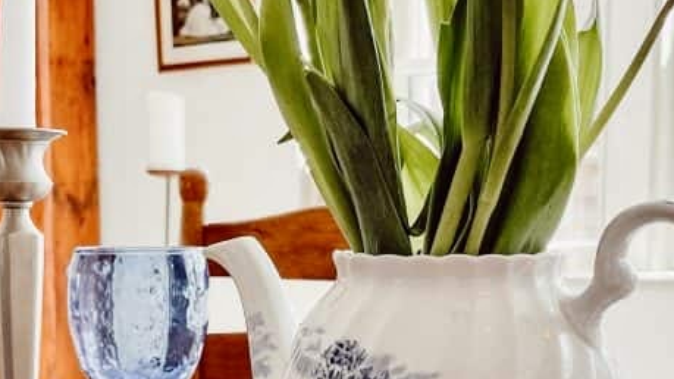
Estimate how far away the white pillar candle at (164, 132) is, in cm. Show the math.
Edge pixels: (166, 91), (166, 174)
Physical size ≈ 20.7 cm
Apparent size = 174 - 91 = 83 px
Focal length ≈ 1120 px
Depth = focal length · physical size / apparent size = 1120 · 20.7 / 83 = 279.3 cm
